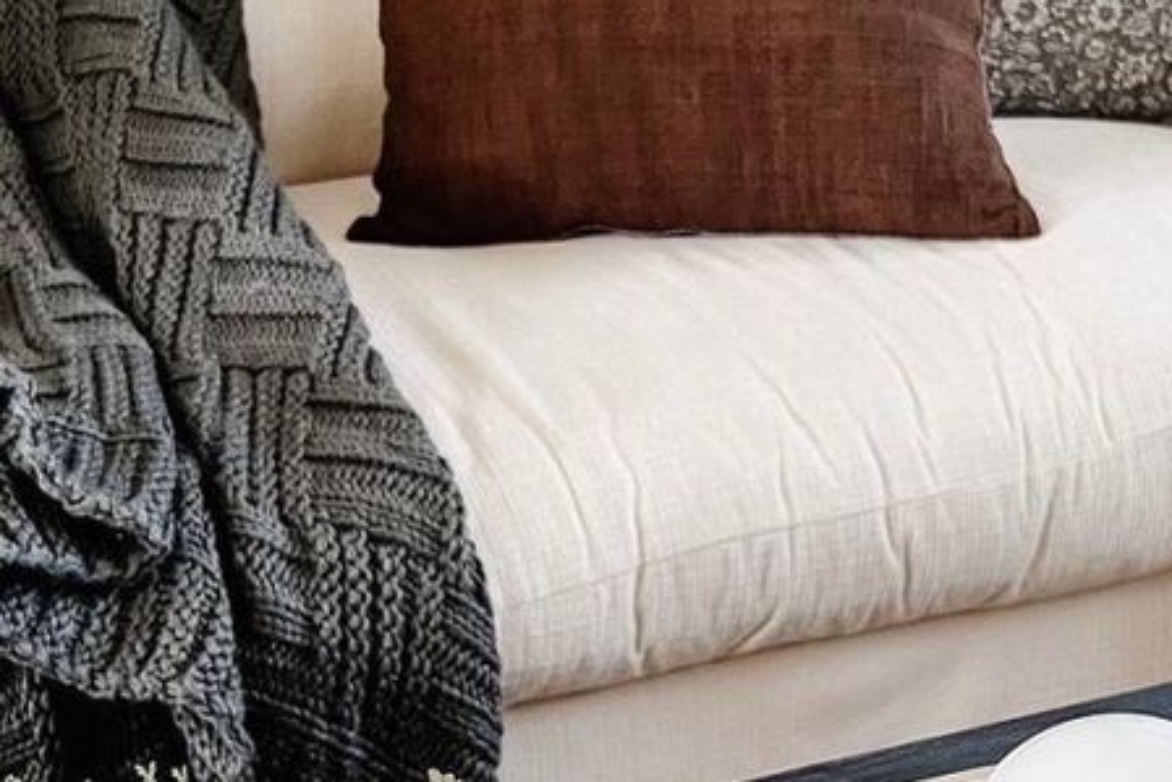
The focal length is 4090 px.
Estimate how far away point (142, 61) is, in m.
3.127
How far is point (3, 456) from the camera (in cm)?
276.9
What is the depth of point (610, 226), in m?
3.334
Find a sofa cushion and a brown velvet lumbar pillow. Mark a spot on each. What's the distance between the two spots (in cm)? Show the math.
Sofa cushion: pixel (869, 404), depth ≈ 309.9 cm
Brown velvet lumbar pillow: pixel (691, 74), depth ≈ 327.9 cm
Gap in the image plane ≈ 31.3 cm
Depth gap = 327.9 − 309.9 = 18.0 cm
Total distance = √(gap in the image plane² + depth gap²) = √(31.3² + 18.0²) = 36.1 cm
